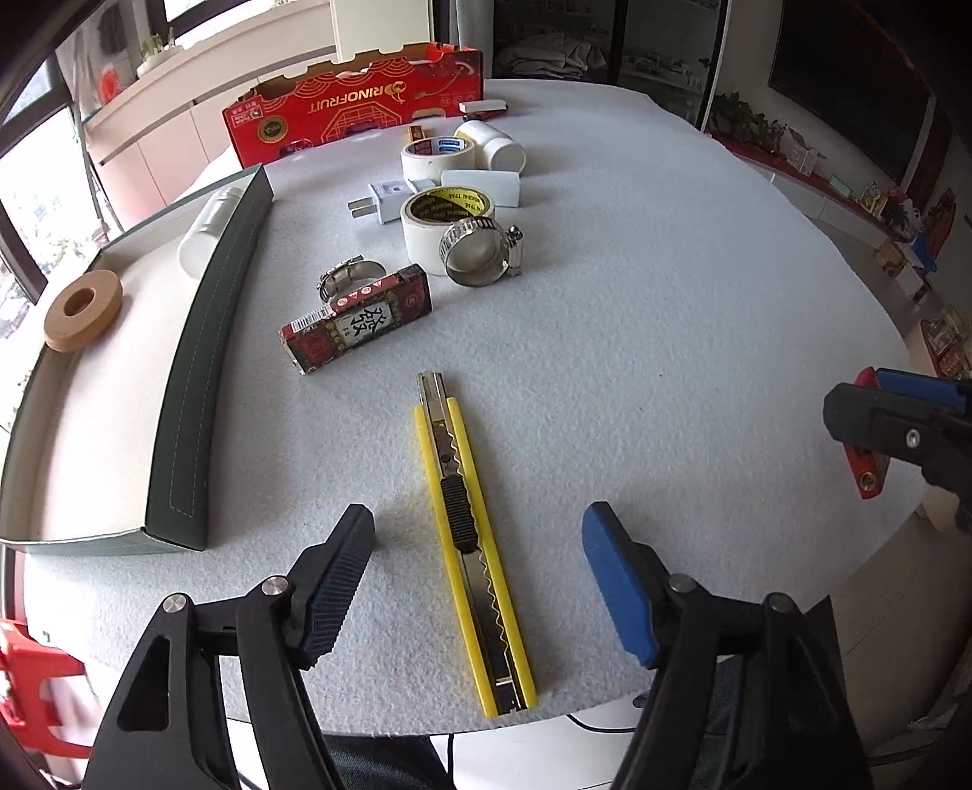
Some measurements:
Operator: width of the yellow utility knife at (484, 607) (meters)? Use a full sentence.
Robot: The yellow utility knife at (484, 607) has a width of 0.016 m.
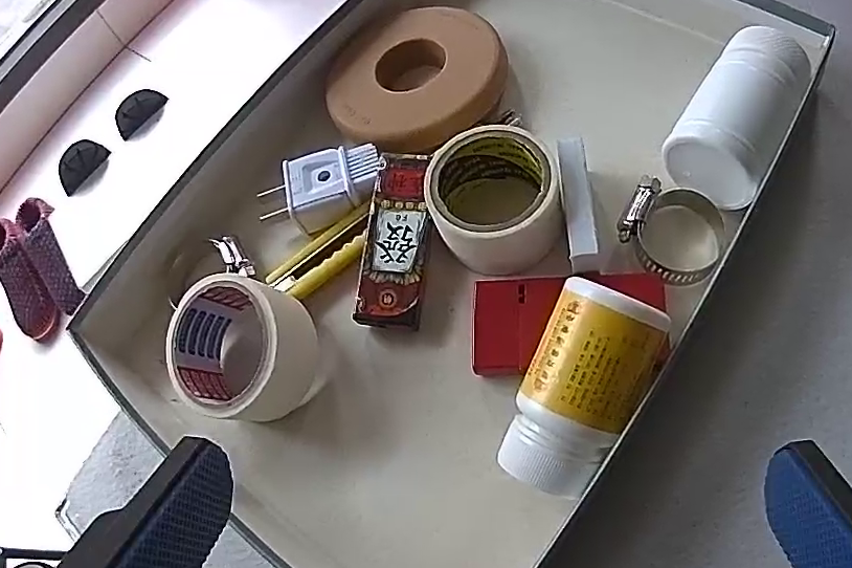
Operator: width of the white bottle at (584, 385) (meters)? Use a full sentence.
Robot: The white bottle at (584, 385) has a width of 0.033 m.
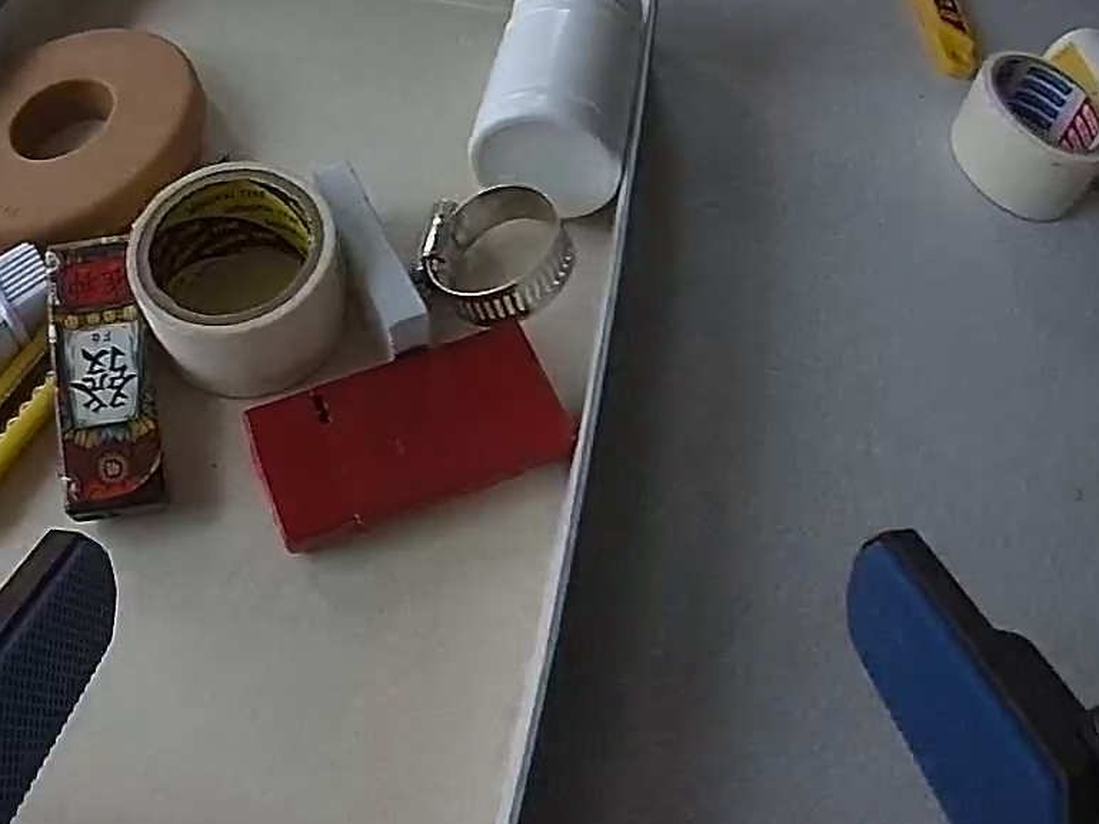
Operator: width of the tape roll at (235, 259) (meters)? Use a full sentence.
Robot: The tape roll at (235, 259) has a width of 0.045 m.
